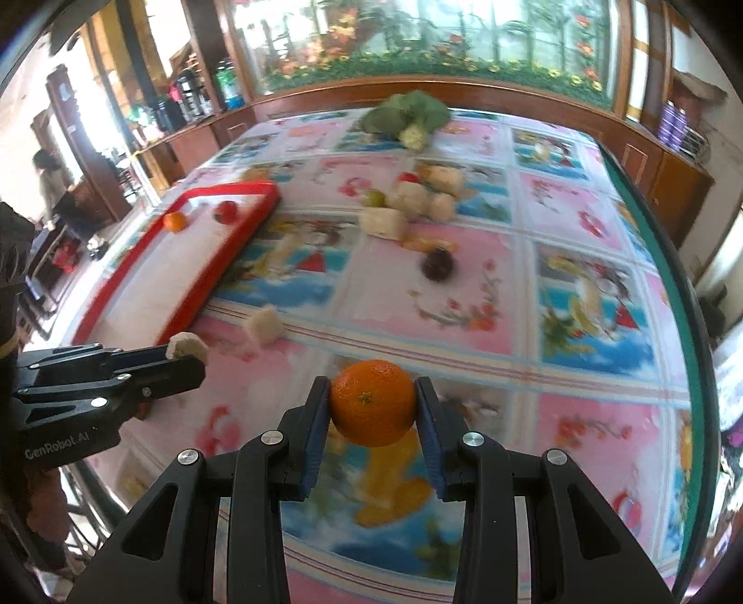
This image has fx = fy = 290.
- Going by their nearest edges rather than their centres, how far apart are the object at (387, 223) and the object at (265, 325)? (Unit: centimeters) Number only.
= 10.4
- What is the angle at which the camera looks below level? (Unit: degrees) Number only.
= 53
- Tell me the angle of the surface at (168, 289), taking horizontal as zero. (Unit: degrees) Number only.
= 1
